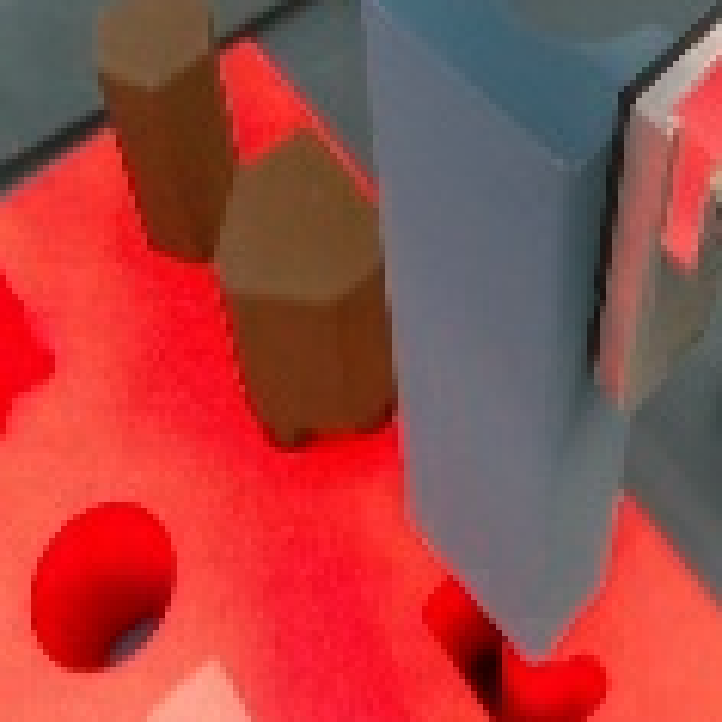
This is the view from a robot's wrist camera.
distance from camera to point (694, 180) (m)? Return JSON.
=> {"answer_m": 0.108}
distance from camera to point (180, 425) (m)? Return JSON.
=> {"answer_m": 0.263}
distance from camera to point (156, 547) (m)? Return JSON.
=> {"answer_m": 0.262}
